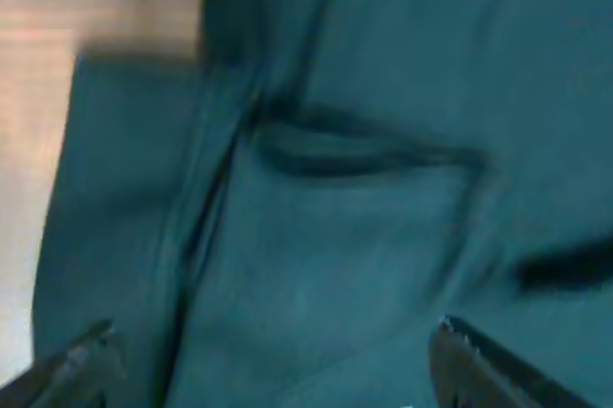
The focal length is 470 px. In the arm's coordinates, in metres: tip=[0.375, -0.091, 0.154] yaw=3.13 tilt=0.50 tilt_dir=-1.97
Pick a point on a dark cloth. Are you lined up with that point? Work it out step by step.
Dark cloth: pixel (444, 144)
Where the gripper would land: (215, 239)
Offset right in the image ≈ 0.131 m
Offset up in the image ≈ 0.054 m
Image right, in the arm's axes = (cos(yaw), sin(yaw)) = (cos(3.13), sin(3.13)) = (-1.000, 0.012)
Image up, in the arm's axes = (-sin(yaw), cos(yaw)) = (-0.012, -1.000)
Move = offset right × image right + offset up × image up = 0.131 × (-1.000, 0.012) + 0.054 × (-0.012, -1.000) = (-0.132, -0.052) m
Goal = tip + move = (0.375, -0.091) + (-0.132, -0.052) = (0.243, -0.143) m
Distance to move = √((-0.132)² + (-0.052)²) = 0.142 m
Lined up (within 0.02 m)? 0.142 ≥ 0.02, so no
